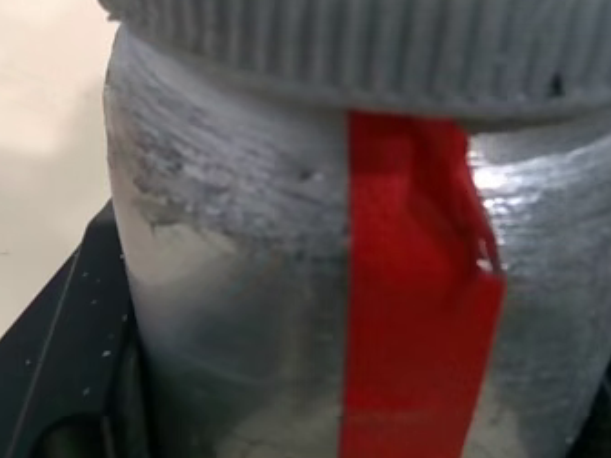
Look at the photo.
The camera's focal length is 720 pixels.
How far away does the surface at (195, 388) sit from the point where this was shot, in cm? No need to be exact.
6 centimetres
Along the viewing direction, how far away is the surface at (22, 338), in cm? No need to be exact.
6 centimetres
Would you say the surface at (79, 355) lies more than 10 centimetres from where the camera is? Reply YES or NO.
NO
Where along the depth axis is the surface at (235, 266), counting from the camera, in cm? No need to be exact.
6 centimetres
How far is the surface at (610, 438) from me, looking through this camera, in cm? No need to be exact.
6 centimetres
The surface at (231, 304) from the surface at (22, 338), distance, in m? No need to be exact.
0.02 metres
